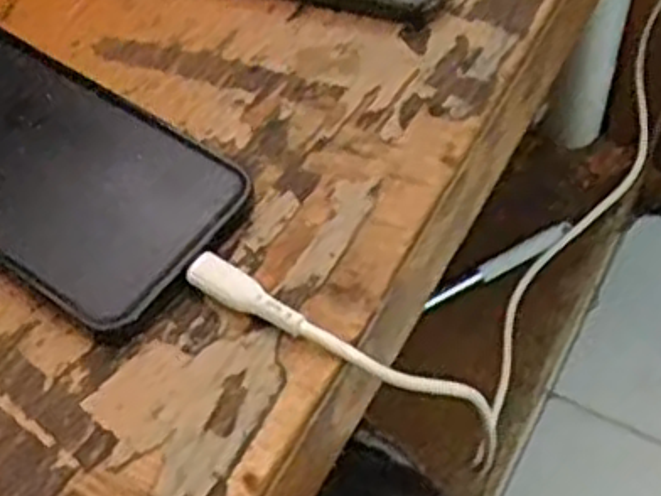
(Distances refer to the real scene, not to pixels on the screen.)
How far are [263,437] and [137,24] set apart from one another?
0.572 ft

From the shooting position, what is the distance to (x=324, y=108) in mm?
352

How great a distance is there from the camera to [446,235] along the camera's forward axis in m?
0.350

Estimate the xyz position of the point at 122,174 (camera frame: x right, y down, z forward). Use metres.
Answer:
(-0.068, -0.024, 0.328)

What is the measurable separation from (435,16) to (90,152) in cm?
13.6

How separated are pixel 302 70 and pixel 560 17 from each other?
100mm

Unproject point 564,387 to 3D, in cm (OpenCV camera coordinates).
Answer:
(24.4, 14.5, 108.8)

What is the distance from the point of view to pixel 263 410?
288mm

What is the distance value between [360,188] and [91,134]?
0.092 meters

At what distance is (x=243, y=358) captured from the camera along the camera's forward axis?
0.298 meters

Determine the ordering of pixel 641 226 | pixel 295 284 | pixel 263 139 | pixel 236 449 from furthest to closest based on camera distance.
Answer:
1. pixel 641 226
2. pixel 263 139
3. pixel 295 284
4. pixel 236 449

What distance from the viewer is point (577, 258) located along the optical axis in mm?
1029

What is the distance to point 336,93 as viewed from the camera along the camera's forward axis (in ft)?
1.165

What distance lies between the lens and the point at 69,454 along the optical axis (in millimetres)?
283

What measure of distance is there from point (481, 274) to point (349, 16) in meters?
0.674

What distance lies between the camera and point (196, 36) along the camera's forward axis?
373 mm

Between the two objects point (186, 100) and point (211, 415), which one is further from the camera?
point (186, 100)

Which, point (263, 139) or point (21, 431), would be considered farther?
point (263, 139)

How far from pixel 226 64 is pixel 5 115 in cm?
8.1

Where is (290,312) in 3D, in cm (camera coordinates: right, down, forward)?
(-1.2, 1.9, 29.8)

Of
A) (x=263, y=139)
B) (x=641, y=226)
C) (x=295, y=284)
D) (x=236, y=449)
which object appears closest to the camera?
(x=236, y=449)

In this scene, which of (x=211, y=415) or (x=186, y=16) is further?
(x=186, y=16)

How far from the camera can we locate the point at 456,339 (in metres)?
1.032
